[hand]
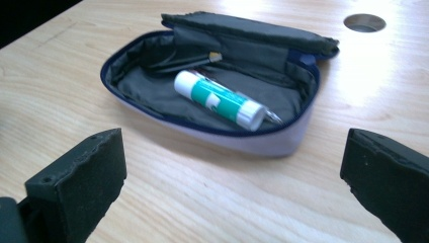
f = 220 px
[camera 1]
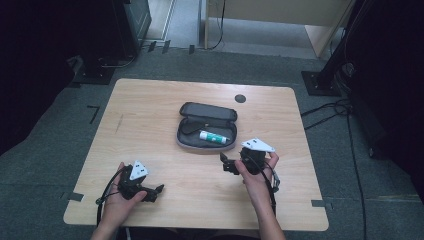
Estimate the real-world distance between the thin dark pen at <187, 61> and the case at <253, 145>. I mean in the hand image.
That's roughly 144mm.
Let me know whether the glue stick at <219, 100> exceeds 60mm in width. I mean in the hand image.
No.
